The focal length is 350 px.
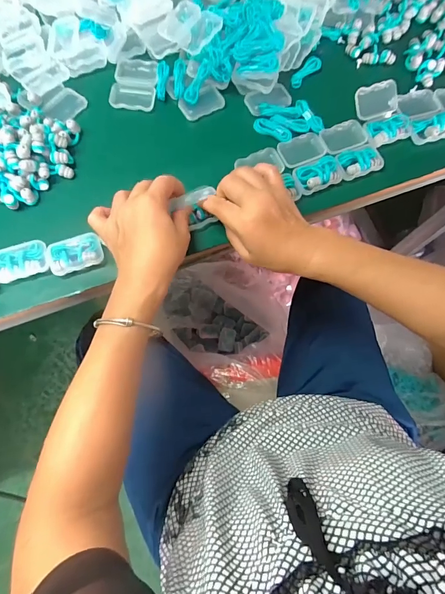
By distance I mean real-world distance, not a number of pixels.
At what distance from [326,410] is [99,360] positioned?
0.266m

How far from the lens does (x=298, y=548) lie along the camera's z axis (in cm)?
23.9

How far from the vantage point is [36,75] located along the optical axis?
442 mm

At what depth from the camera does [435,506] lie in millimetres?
236

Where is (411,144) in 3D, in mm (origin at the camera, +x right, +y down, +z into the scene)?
(240, -193, 443)

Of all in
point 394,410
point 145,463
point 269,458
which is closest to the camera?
point 269,458

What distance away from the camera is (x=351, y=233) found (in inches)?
42.89

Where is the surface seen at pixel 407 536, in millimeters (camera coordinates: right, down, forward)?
(114, 147, 215)

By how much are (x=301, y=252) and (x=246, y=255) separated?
0.058 m

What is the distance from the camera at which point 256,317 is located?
760 mm

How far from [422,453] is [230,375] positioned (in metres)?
0.329

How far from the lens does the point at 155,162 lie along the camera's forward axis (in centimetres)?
49.6

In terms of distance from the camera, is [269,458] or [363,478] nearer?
[363,478]

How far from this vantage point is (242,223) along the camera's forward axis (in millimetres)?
343

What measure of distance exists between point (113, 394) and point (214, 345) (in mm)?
581

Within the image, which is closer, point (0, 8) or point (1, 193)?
point (1, 193)

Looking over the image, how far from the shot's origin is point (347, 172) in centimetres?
42.1

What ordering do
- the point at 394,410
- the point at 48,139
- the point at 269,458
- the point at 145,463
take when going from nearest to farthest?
the point at 269,458
the point at 48,139
the point at 145,463
the point at 394,410

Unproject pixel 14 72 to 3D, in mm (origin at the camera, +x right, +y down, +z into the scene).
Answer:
(-267, -288, 447)

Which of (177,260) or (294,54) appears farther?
(294,54)

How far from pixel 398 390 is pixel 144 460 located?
80.8 centimetres

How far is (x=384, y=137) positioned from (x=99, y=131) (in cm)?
36.4

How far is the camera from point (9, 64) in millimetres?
444
